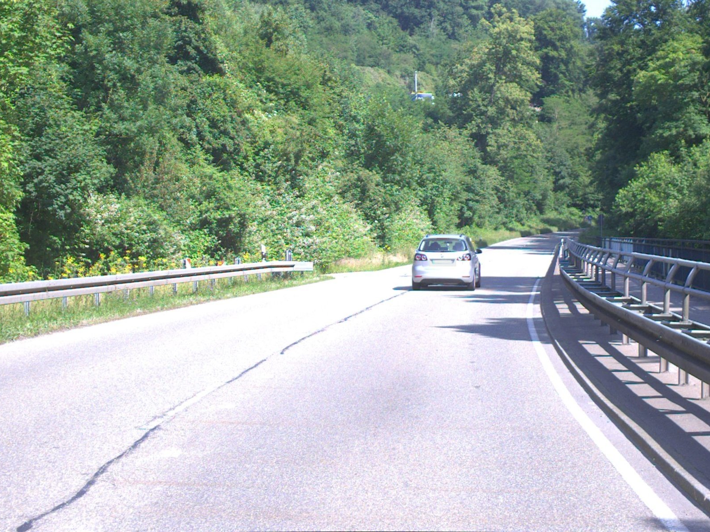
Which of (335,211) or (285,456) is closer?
(285,456)

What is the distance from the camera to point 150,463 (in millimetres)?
9926

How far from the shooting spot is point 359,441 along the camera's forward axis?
11.1m

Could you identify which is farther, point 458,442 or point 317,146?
point 317,146

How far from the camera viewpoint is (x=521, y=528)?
8.04 metres

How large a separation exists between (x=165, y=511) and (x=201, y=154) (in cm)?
5279

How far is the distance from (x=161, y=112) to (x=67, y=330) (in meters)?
30.8

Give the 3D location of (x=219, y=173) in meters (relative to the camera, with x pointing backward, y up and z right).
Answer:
(-56.10, 3.40, -5.01)

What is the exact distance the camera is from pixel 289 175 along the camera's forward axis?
6660 cm

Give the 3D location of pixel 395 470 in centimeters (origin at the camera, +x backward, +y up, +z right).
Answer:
(-984, -132, 26)

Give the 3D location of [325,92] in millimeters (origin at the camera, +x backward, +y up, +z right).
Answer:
(-76667, 8684, -1500)

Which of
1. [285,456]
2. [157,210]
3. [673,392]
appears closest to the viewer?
[285,456]

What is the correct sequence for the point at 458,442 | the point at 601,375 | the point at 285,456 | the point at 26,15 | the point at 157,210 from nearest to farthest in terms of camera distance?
the point at 285,456 → the point at 458,442 → the point at 601,375 → the point at 26,15 → the point at 157,210

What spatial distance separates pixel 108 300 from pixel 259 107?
116 feet

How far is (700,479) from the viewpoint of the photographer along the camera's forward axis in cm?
924

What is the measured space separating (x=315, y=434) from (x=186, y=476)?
217 centimetres

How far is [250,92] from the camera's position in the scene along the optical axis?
61985 mm

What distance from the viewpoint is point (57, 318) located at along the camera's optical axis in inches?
913

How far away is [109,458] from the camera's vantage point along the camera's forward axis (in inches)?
398

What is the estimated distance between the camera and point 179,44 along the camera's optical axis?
55139mm

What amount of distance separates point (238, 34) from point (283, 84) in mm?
3721

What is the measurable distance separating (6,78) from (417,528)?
24018 mm

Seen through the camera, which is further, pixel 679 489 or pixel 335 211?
pixel 335 211
